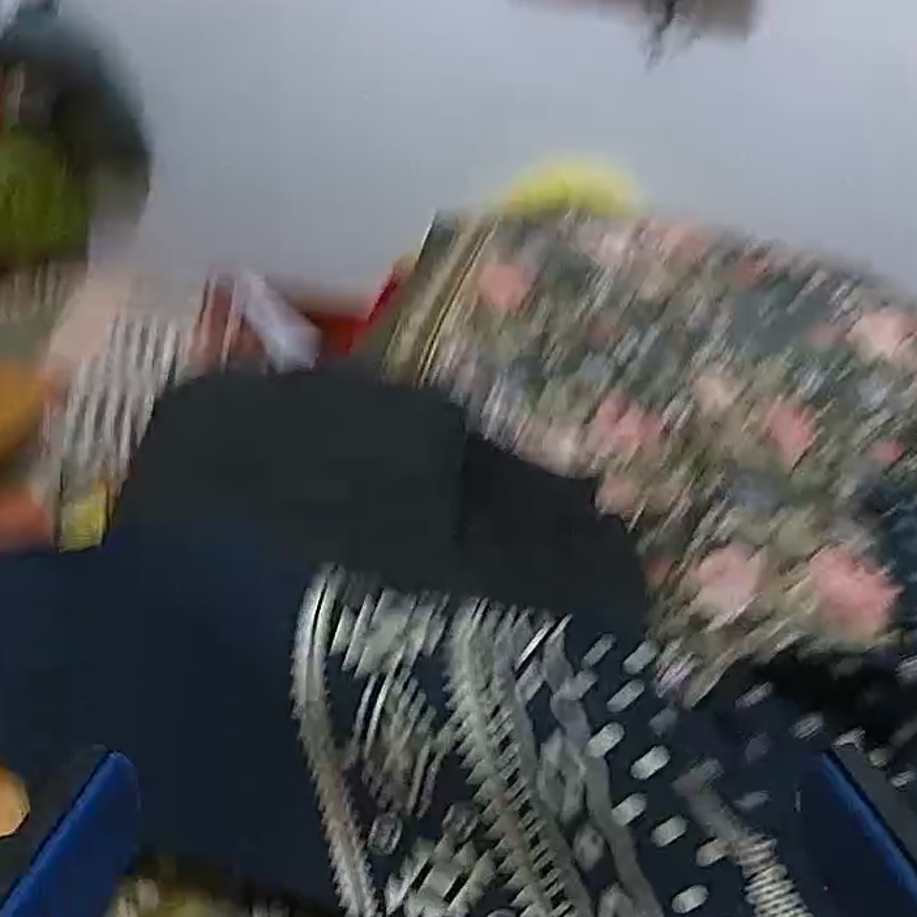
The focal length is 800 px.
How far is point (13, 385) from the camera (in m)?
0.627
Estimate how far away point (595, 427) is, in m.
0.542
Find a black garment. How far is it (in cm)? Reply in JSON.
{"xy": [334, 466], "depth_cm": 40.4}
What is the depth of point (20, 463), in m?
0.647
